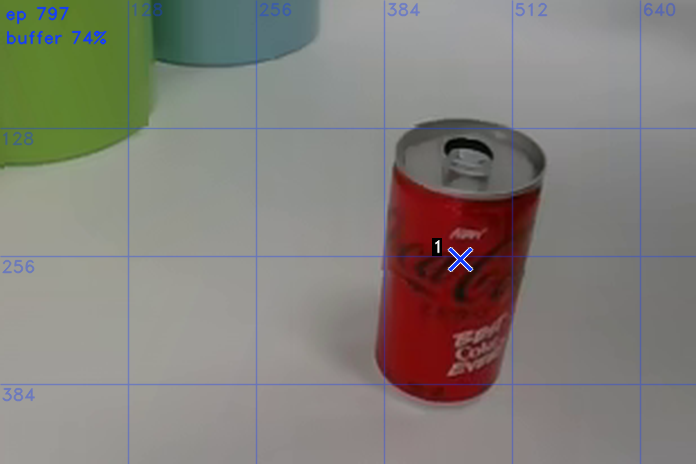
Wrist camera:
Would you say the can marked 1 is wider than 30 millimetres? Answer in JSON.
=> {"result": true}
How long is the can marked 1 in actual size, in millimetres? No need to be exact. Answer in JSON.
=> {"result_mm": 109}
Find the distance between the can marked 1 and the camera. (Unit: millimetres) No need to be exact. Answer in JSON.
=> {"result_mm": 306}
